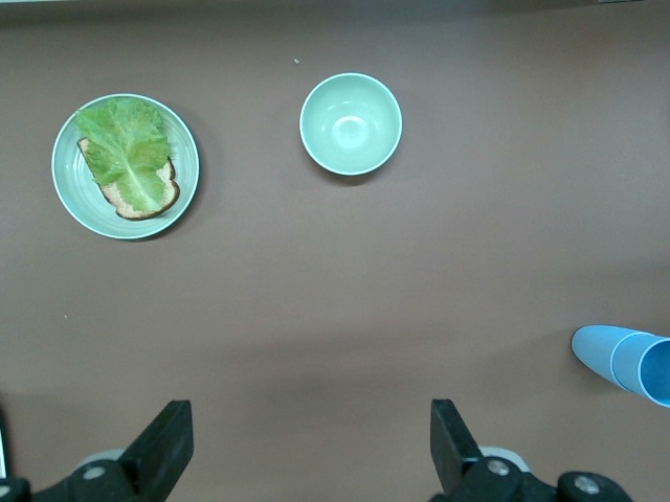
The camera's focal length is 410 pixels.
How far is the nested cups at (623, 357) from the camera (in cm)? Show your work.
Physical size ≈ 7.2 cm
Endpoints: (617, 385), (630, 329)
Apparent size = sqrt((630 - 617)^2 + (385 - 329)^2) = 57 px
Distance from the camera = focal length * physical size / apparent size = 410 * 7.2 / 57 = 51.8 cm
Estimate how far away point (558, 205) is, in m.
0.599
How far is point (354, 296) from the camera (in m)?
0.592
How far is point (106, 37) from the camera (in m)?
0.574
